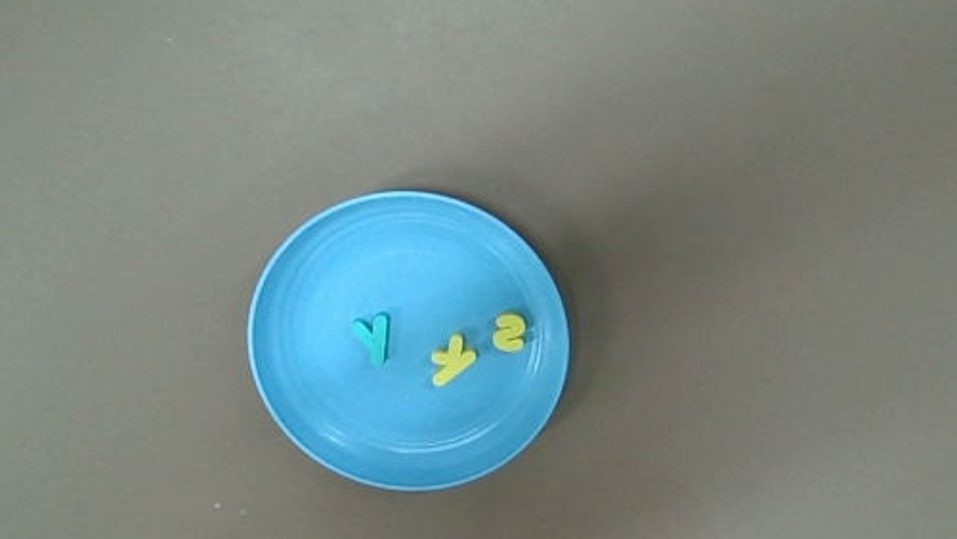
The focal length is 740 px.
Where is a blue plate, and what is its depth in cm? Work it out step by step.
Position in the image: (421, 258)
Edge pixels: (249, 341), (568, 341)
Span in the image = 568 - 249 = 319 px
Actual span: about 19.7 cm
Distance = focal length * actual span / span in the image = 740 * 19.7 / 319 = 45.7 cm
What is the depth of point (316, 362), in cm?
47.6
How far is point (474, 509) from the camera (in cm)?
52.9
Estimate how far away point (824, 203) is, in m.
0.461
